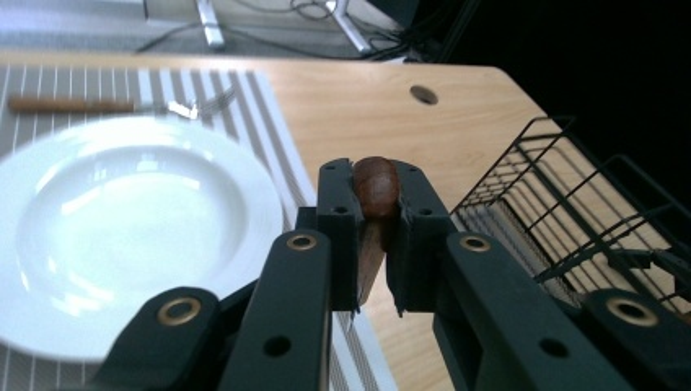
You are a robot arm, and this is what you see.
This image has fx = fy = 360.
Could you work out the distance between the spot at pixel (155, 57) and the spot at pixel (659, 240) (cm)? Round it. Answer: About 72 centimetres.
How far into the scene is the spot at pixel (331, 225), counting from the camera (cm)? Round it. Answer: The depth is 8 centimetres.
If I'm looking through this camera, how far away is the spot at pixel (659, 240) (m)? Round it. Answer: Approximately 0.50 metres.
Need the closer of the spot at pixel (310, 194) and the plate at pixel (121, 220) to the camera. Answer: the plate at pixel (121, 220)
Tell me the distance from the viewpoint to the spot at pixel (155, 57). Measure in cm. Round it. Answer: That's 44 centimetres.
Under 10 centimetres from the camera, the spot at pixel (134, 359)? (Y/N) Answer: Y.
